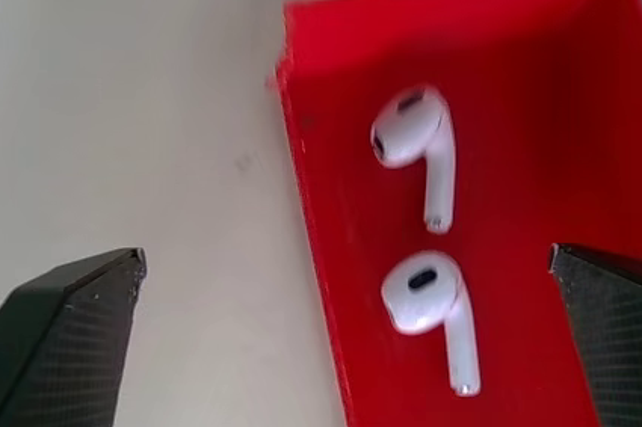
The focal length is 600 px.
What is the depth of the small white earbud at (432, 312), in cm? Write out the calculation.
Real size ~ 3.4 cm
Edges: (409, 258), (470, 396)
Apparent size = sqrt((470 - 409)**2 + (396 - 258)**2) = 151 px
Depth = focal length * real size / apparent size = 600 * 3.4 / 151 = 13.5 cm
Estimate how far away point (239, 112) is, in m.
0.154
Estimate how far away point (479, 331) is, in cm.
14.4
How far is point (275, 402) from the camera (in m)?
0.139
